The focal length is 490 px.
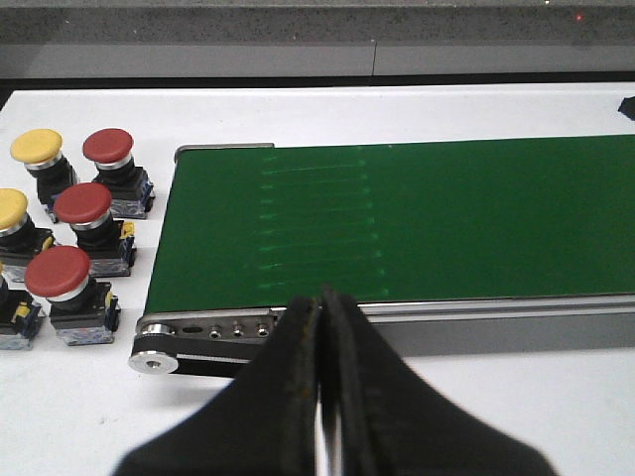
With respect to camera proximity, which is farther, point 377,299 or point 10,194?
point 10,194

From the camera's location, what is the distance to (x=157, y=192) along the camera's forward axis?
455 mm

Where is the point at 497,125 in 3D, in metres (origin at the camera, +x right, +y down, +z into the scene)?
(0.192, -0.097, 0.525)

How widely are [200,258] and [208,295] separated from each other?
30 mm

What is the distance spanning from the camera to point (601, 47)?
1.811 ft

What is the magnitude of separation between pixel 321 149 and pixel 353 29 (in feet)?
0.648

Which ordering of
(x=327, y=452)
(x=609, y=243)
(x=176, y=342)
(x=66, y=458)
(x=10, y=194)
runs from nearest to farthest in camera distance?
(x=327, y=452) → (x=176, y=342) → (x=66, y=458) → (x=609, y=243) → (x=10, y=194)

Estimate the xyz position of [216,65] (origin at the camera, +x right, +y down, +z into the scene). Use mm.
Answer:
(-116, -172, 558)

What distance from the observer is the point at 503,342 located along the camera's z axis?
0.351 meters

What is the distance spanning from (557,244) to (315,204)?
0.541 ft

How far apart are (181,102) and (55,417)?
348 millimetres

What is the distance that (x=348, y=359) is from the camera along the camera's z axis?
0.264 ft

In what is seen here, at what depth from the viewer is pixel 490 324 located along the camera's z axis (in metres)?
0.362

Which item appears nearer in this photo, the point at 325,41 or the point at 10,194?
the point at 10,194

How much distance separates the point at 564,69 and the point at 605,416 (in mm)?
410

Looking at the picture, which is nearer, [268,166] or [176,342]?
[176,342]

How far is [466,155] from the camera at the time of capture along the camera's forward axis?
38.6 cm

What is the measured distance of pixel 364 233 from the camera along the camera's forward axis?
1.092ft

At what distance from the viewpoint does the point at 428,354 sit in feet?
1.142

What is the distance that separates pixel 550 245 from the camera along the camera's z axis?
32.5 centimetres

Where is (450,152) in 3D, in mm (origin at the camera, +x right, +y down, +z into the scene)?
(106, -51, 388)

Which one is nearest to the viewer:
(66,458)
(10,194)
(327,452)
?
(327,452)

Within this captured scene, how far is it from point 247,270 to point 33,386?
0.557 feet
